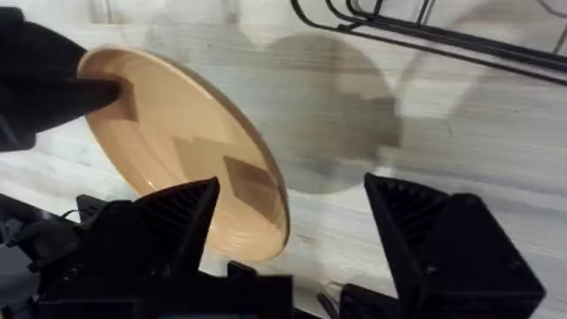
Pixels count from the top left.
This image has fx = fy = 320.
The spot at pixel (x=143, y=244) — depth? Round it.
13 centimetres

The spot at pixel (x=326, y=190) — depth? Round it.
37 centimetres

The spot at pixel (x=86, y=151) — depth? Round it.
55 centimetres

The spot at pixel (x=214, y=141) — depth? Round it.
21 centimetres

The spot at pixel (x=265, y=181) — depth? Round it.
20 centimetres

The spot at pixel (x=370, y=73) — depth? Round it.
31 centimetres

